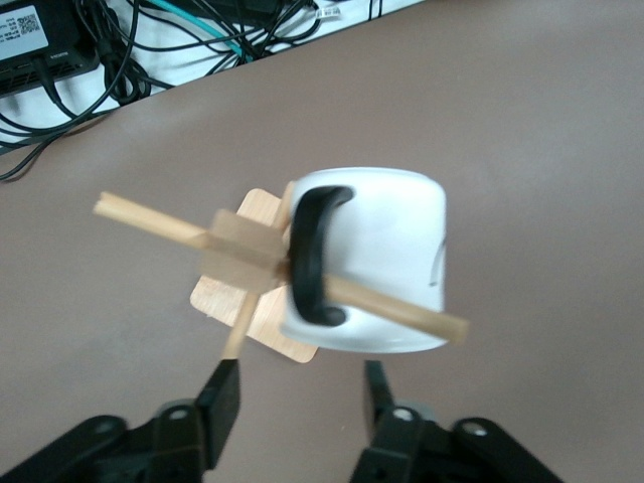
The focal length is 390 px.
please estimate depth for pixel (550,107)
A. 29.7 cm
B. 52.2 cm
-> B
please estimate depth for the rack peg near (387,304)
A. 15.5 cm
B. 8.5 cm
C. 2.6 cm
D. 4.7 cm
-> A
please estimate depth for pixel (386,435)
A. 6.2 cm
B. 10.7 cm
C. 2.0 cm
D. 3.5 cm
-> B
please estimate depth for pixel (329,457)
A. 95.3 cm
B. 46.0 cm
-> B
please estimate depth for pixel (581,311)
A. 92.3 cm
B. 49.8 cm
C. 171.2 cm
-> B
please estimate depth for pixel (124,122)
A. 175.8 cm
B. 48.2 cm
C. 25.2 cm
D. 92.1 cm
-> B
